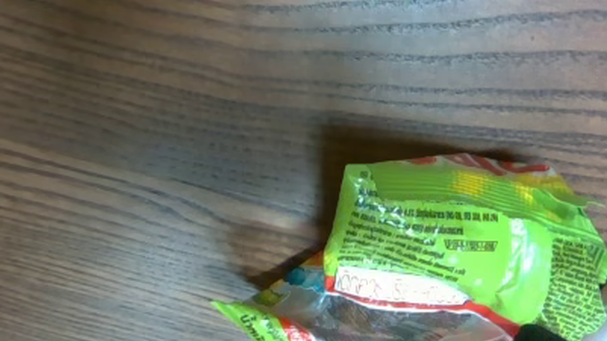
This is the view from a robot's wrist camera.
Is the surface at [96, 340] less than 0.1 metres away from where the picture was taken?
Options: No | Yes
No

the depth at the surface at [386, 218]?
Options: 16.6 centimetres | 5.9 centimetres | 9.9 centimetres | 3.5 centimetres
16.6 centimetres

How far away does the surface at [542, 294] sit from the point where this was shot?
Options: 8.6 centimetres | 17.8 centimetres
17.8 centimetres

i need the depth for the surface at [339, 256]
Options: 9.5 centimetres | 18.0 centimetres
18.0 centimetres

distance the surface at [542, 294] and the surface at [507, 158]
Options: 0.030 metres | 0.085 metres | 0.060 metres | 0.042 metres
0.060 metres

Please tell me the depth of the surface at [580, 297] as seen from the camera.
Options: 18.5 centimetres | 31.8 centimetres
18.5 centimetres

